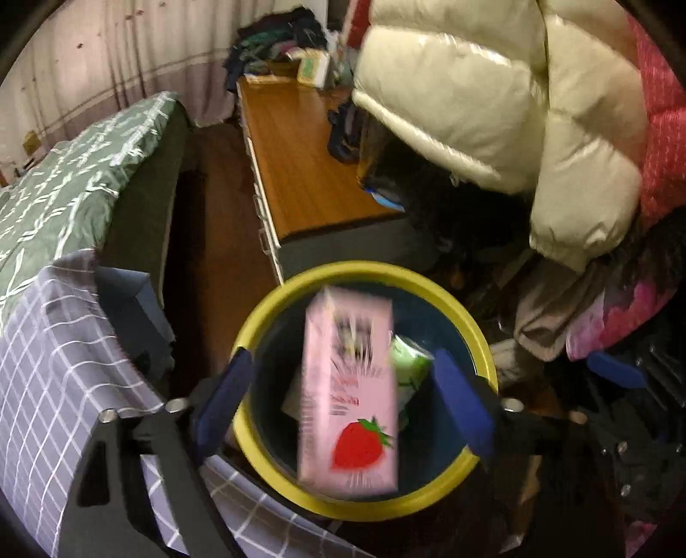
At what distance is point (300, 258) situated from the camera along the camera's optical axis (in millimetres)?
494

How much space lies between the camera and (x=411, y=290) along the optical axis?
25.9cm

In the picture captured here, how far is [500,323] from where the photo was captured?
0.415 metres

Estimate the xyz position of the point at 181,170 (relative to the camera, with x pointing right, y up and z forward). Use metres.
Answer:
(-1.203, 0.854, 1.597)

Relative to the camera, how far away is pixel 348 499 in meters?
0.152

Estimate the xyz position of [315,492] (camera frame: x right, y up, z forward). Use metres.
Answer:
(-0.018, -0.151, 0.146)

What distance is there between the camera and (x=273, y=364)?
246 mm

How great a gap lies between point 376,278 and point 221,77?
254.7 centimetres

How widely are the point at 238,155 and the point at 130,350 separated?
1797mm

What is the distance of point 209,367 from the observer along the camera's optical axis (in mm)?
865

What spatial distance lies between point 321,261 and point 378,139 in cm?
26.0

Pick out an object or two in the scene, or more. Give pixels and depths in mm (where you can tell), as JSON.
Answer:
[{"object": "yellow-rimmed dark bin", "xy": [472, 326], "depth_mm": 229}, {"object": "wooden desk", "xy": [300, 155], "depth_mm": 614}, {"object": "green quilt", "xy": [64, 189]}, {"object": "grey checked sheet", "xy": [52, 386]}, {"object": "pink strawberry milk carton", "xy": [348, 395]}]

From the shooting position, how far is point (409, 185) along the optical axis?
0.418 m

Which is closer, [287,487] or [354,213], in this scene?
[287,487]

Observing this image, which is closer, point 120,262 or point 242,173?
point 120,262

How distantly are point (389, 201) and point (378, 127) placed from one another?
15.6 cm

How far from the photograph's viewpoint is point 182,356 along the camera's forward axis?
0.869m

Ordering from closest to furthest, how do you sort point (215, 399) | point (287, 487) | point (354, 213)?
point (215, 399) → point (287, 487) → point (354, 213)
